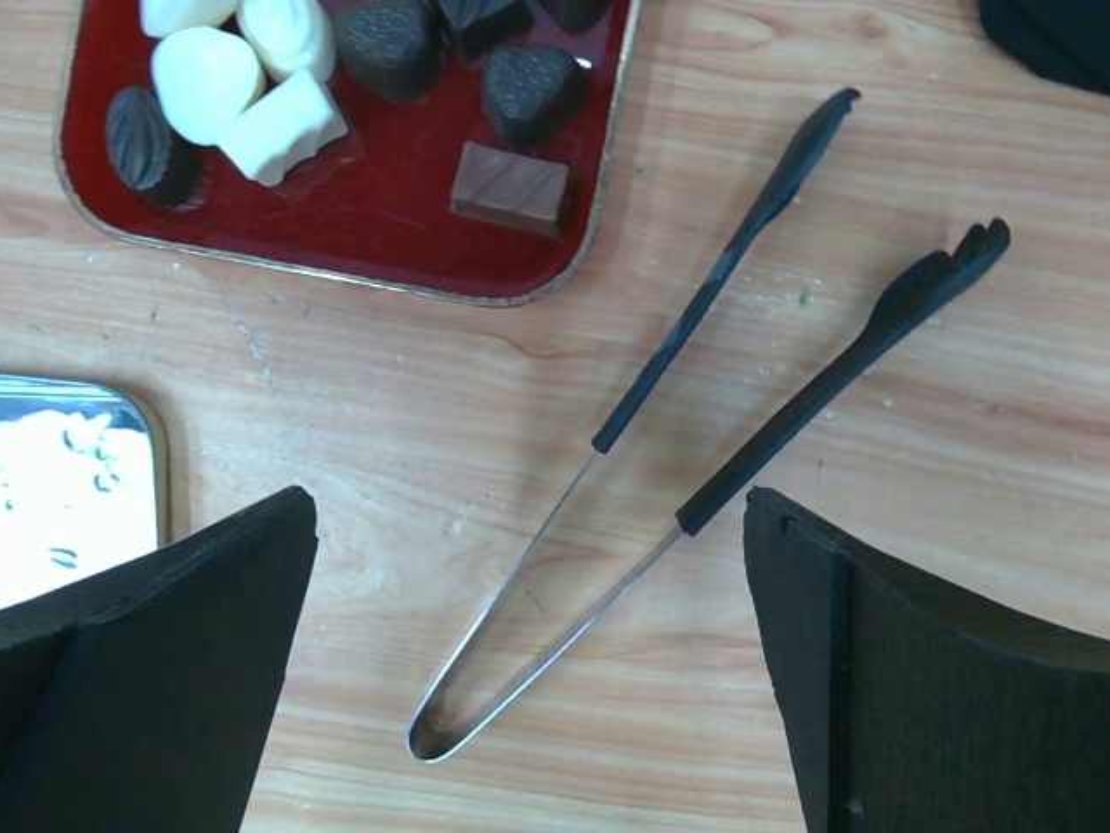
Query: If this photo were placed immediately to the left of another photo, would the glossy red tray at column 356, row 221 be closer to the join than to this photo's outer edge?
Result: no
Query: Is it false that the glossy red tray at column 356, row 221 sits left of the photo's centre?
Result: no
